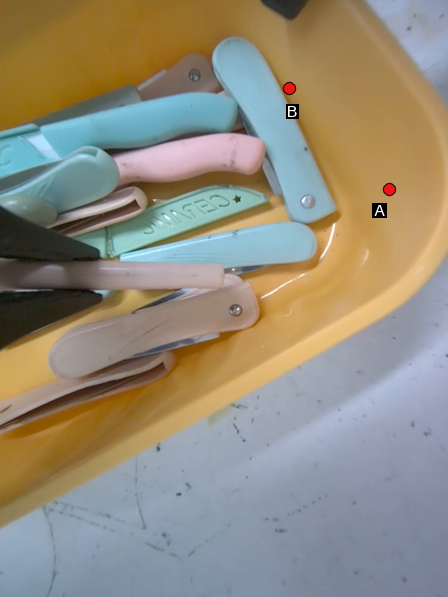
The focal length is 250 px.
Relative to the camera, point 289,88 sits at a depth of 11 cm.
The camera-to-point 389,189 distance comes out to 9 cm.
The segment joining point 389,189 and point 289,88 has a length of 7 cm.
